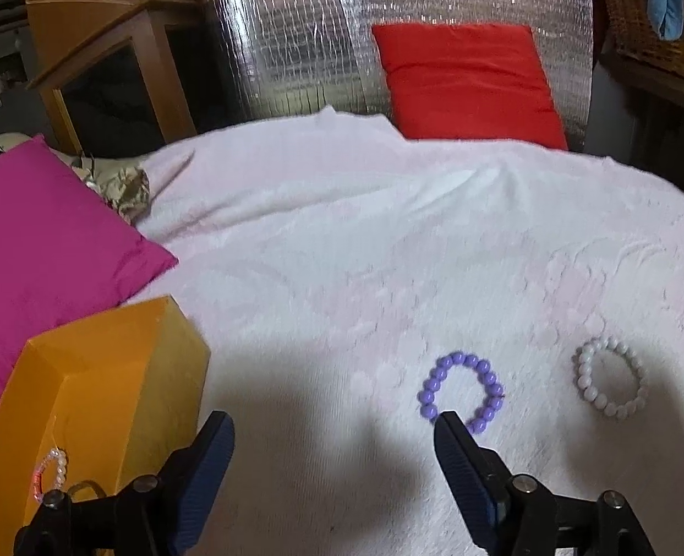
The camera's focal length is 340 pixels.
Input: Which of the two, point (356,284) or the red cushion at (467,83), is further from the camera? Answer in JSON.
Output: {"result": "red cushion at (467,83)"}
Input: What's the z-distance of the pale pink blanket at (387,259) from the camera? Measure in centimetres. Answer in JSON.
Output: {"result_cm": 30.4}
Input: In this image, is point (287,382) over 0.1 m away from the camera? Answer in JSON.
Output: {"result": true}
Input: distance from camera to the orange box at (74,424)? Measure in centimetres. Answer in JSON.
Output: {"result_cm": 20.5}
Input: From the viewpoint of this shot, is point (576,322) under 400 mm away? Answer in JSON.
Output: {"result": true}
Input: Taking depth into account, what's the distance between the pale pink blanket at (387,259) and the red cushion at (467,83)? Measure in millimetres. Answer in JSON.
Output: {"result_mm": 560}
